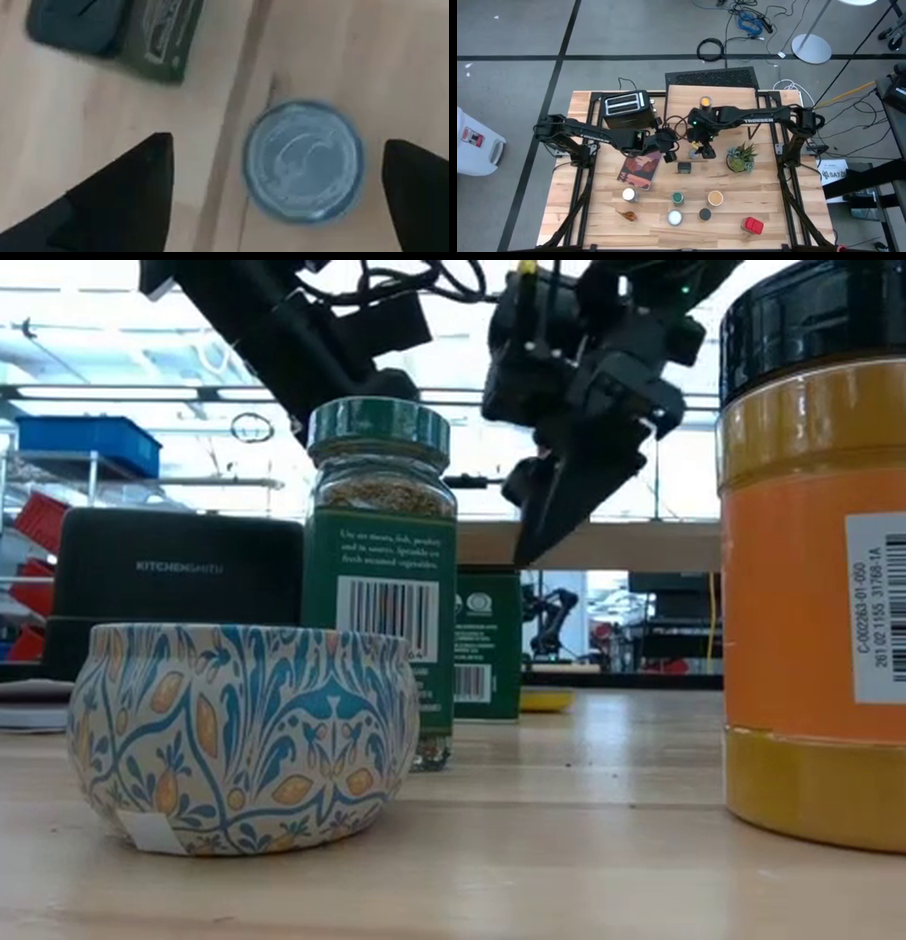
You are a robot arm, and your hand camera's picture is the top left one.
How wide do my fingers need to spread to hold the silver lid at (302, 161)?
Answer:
0.048 metres
